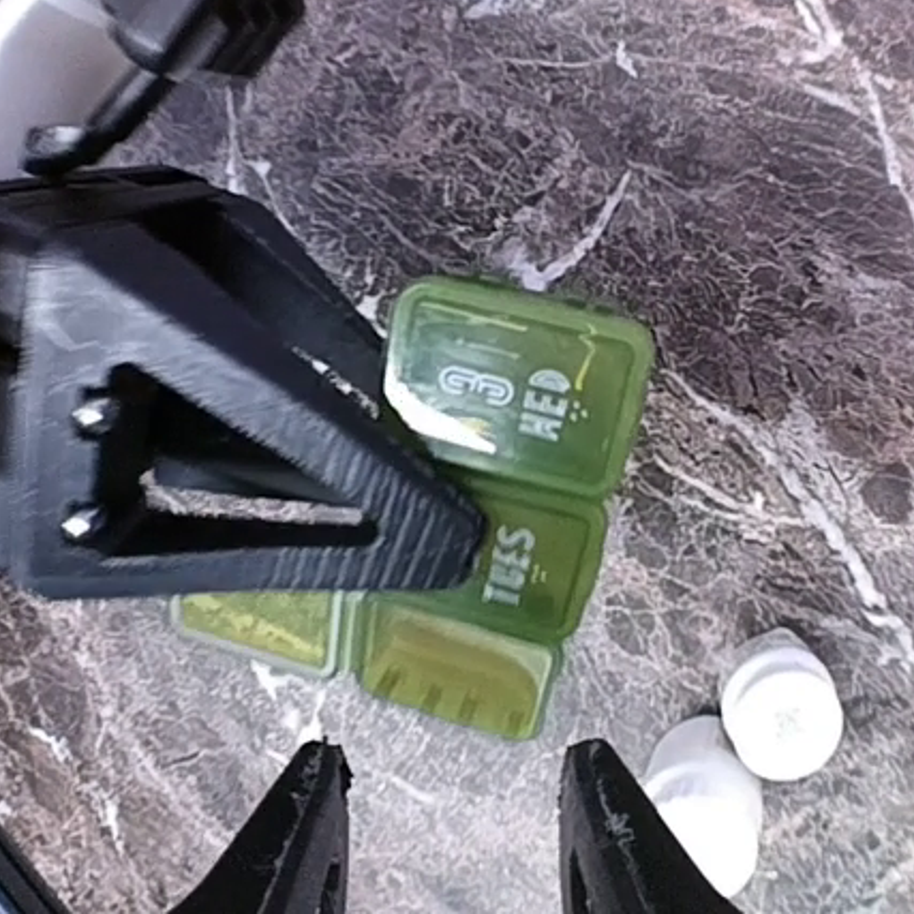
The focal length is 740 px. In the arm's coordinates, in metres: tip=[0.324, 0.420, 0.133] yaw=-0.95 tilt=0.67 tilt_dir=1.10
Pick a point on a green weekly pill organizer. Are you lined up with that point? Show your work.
Green weekly pill organizer: at (521, 388)
Where the gripper would land if lowered vertically: (522, 708)
Offset right in the image ≈ 0.007 m
Offset up in the image ≈ 0.055 m
Image right, in the arm's axes = (cos(yaw), sin(yaw)) = (cos(-0.95), sin(-0.95)) = (0.582, -0.813)
Image up, in the arm's axes = (-sin(yaw), cos(yaw)) = (0.813, 0.582)
Move = offset right × image right + offset up × image up = 0.007 × (0.582, -0.813) + 0.055 × (0.813, 0.582) = (0.049, 0.026) m
New position = tip + move = (0.324, 0.420) + (0.049, 0.026) = (0.373, 0.446) m
Length of the move = √(0.049² + 0.026²) = 0.055 m
Lined up (within 0.02 m)? 0.055 ≥ 0.02, so no
